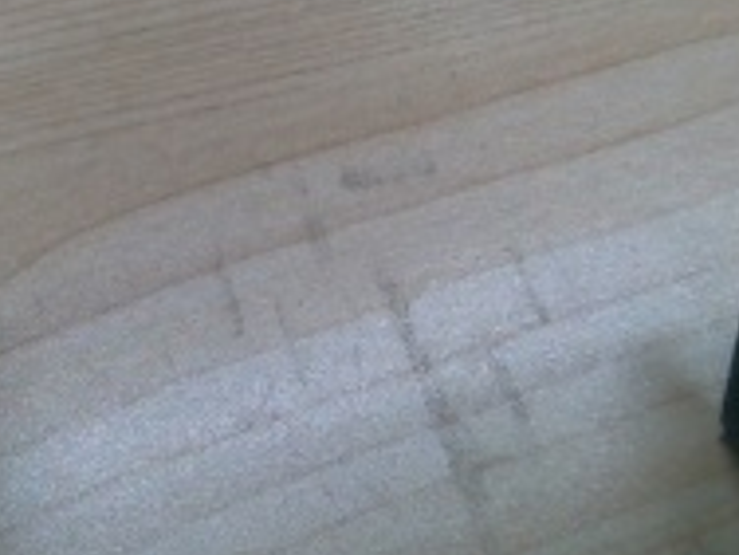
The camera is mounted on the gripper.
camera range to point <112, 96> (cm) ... 11.1
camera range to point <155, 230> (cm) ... 10.5
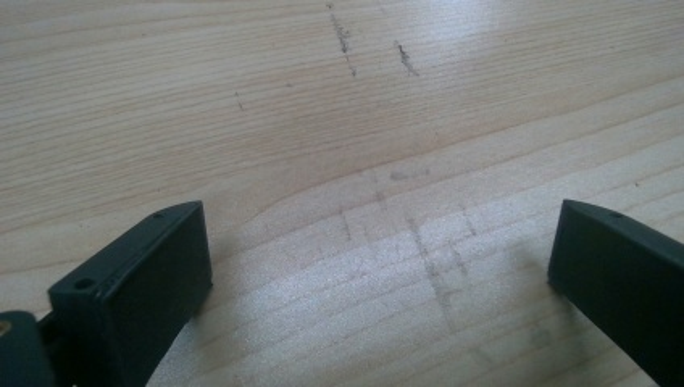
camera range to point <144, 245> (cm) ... 6.5
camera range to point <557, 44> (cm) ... 13.6
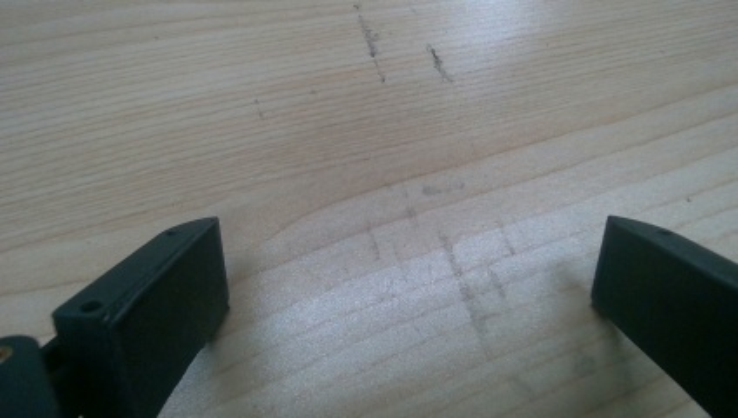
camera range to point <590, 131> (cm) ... 12.0
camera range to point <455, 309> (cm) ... 9.7
